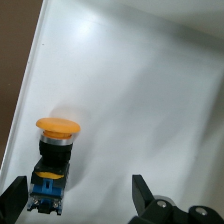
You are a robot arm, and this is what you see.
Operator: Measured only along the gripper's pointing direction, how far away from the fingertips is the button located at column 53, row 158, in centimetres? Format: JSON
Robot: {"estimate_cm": 7.9}
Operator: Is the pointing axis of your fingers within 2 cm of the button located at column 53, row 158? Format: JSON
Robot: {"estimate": false}
